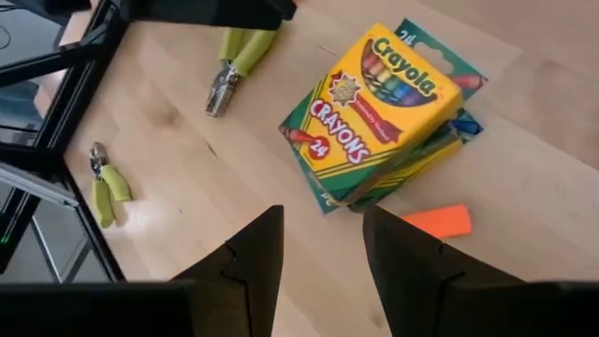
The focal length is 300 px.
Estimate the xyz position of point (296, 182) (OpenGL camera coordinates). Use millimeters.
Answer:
(-1, -15, -298)

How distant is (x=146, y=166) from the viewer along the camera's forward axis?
417 mm

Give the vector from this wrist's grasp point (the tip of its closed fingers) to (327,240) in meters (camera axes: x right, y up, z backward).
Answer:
(0.016, -0.048, -0.167)

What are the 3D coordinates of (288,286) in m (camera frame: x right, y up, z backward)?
(-0.009, -0.115, -0.290)

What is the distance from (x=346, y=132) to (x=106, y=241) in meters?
0.425

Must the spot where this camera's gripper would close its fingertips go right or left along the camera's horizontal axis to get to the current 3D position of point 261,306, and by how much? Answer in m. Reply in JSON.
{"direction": "left", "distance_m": 0.019}

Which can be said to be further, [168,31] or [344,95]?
[168,31]

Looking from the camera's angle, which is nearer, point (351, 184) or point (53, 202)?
point (351, 184)

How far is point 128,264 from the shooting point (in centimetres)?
41.5

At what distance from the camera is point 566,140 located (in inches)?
7.88

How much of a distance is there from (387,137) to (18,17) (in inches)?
85.24

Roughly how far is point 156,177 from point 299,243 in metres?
0.228

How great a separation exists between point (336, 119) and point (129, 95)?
1.262 ft

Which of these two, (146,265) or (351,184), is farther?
(146,265)

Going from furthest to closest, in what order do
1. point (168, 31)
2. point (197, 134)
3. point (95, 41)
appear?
point (95, 41), point (168, 31), point (197, 134)

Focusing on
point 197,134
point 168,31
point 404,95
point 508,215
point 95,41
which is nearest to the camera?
point 404,95

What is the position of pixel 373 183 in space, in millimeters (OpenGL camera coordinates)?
(50, -11, -202)

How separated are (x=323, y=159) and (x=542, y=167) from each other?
0.490 feet

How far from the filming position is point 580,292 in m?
0.034

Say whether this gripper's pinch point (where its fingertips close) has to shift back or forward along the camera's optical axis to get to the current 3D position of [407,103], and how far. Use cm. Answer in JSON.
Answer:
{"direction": "forward", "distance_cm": 6.7}

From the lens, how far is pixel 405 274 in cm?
7.3

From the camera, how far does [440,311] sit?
0.060 metres

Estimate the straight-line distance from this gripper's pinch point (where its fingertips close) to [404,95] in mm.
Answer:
105

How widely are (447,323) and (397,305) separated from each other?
2.3 cm

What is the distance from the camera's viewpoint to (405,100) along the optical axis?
0.177 meters

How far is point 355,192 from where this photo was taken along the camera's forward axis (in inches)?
7.63

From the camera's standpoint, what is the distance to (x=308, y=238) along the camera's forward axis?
0.937 feet
